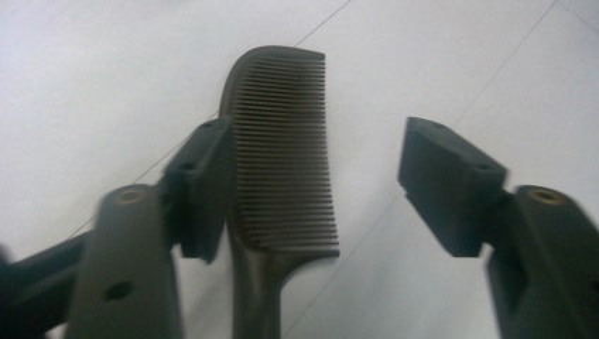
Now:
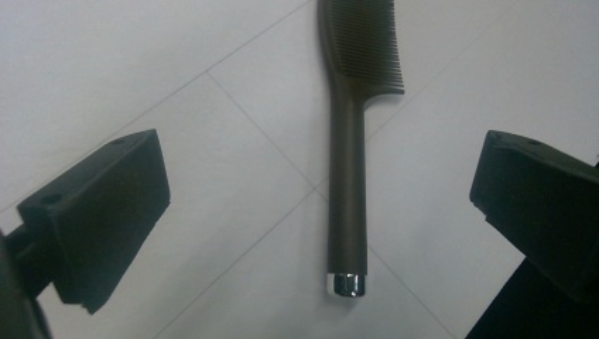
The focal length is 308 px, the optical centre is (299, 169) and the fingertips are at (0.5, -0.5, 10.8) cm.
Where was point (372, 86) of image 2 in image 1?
[292, 256]
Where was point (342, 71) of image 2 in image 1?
[252, 244]
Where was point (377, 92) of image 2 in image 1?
[300, 262]
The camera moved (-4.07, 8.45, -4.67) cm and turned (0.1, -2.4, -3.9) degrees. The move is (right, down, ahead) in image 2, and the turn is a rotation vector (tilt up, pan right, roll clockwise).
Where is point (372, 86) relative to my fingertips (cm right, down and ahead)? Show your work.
Match in image 1: (292, 256)
Lens distortion: small
Without the rotation = (292, 256) rotated by (-0.1, 2.4, 3.9) degrees = (299, 256)
Shift in y = 256 - 86 = 170 px
Pixels from centre = 256 - 169 = 87 px
Depth = (focal length · move down - pixels from centre · move ahead) / shift = (308 · 8.45 - 87 · (-4.67)) / 170 = (2602.6 - (-406.29)) / 170 = 3008.89 / 170 = 17.7 cm
Right of the camera = (x - centre x) · depth / focal length = (372 - 299) · 17.7 / 308 = 4.2 cm
Down from the camera = (y - centre y) · depth / focal length = (86 - 169) · 17.7 / 308 = -4.8 cm
From the fingertips = (right, down, depth) - fingertips = (4.2, -4.8, 17.7) - (0.5, -0.5, 10.8) = (3.7, -4.3, 6.9) cm
Between the fingers? no
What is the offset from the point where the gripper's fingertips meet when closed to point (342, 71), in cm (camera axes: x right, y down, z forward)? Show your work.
Match in image 1: (252, 244)
Lens distortion: small
Without the rotation = (252, 244) rotated by (-0.1, 2.4, 3.9) degrees = (260, 241)
Shift in y = 241 - 71 = 170 px
Pixels from centre = 241 - 169 = 72 px
Depth = (focal length · move down - pixels from centre · move ahead) / shift = (308 · 8.45 - 72 · (-4.67)) / 170 = (2602.6 - (-336.24)) / 170 = 2938.84 / 170 = 17.3 cm
Right of the camera = (x - centre x) · depth / focal length = (342 - 299) · 17.3 / 308 = 2.4 cm
Down from the camera = (y - centre y) · depth / focal length = (71 - 169) · 17.3 / 308 = -5.5 cm
From the fingertips = (right, down, depth) - fingertips = (2.4, -5.5, 17.3) - (0.5, -0.5, 10.8) = (1.9, -5.0, 6.5) cm
Between the fingers? no
